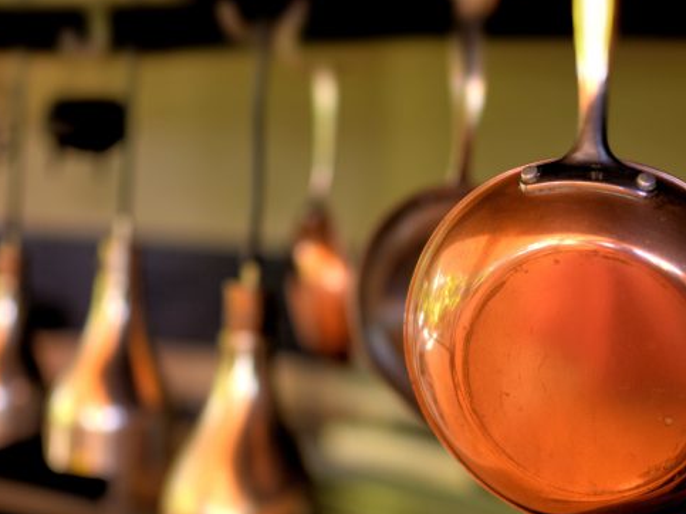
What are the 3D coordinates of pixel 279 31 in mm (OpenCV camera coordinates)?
(-64, -225, 873)

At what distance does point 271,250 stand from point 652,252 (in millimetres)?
1598

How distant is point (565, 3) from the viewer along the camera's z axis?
923 mm

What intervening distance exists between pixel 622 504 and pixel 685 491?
2 cm

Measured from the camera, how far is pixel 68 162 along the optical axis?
6.97 feet

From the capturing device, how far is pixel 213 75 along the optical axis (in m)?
1.98

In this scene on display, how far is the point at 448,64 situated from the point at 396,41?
14 cm

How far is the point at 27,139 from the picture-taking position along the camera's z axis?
86.6 inches

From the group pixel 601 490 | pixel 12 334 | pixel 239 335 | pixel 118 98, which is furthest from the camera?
pixel 118 98

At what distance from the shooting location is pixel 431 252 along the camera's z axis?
354mm

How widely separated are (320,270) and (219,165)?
89 cm

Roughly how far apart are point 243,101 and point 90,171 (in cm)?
45

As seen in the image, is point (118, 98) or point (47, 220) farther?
point (47, 220)

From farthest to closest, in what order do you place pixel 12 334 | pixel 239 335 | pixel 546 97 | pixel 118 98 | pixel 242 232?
pixel 242 232 → pixel 546 97 → pixel 118 98 → pixel 12 334 → pixel 239 335

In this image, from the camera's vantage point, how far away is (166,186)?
2036mm

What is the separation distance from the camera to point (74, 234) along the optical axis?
2.11m

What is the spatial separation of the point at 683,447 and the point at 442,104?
1.34 m

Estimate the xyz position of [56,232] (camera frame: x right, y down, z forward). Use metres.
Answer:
(-0.69, -0.06, 2.14)

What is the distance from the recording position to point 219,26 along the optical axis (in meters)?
1.13

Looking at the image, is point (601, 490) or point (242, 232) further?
point (242, 232)

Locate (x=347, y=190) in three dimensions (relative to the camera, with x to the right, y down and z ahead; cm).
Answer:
(1, -14, 180)

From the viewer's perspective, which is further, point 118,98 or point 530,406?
point 118,98

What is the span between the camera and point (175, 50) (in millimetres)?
1473
